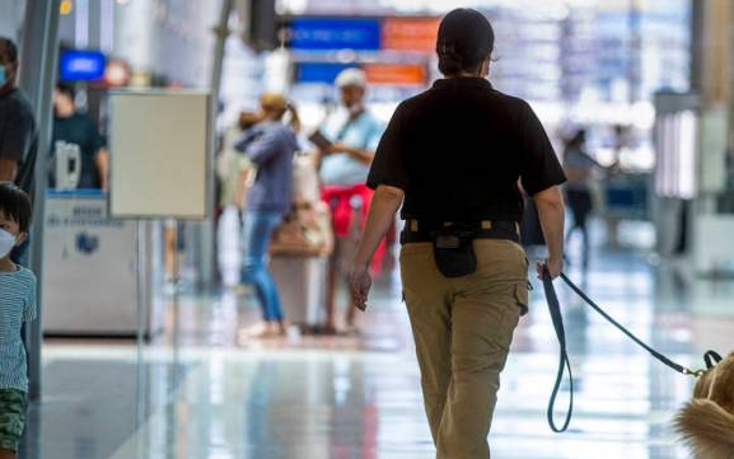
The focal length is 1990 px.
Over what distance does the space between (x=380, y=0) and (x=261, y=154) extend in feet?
196

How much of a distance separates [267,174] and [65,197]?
1.34m

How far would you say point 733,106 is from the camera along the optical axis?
2703 cm

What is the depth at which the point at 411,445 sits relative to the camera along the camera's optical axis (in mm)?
8351

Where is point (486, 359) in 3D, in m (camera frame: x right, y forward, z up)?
(0.38, 6.28, -0.41)

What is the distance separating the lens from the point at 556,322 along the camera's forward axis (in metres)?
6.70

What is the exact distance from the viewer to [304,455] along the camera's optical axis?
8.00 metres

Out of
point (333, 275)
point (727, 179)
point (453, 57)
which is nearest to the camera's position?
point (453, 57)

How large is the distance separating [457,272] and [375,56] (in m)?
55.4

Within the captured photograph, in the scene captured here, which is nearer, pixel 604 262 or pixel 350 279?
pixel 350 279

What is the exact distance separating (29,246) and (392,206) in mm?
3574

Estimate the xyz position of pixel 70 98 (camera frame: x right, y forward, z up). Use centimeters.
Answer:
(-216, 1456, 95)

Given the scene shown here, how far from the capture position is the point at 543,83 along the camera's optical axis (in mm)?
67665

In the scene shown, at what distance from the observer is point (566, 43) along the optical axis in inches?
2674

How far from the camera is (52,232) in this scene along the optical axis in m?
13.1

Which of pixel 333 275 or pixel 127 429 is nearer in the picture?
pixel 127 429

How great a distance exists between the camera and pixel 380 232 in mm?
6208

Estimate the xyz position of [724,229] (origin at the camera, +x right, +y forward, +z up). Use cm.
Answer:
(387, 2156, 0)

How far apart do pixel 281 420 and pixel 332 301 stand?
15.4ft

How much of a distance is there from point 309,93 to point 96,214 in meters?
59.7

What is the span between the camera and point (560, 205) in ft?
20.5

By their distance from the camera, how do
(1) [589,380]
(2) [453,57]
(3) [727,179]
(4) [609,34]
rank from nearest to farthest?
(2) [453,57], (1) [589,380], (3) [727,179], (4) [609,34]
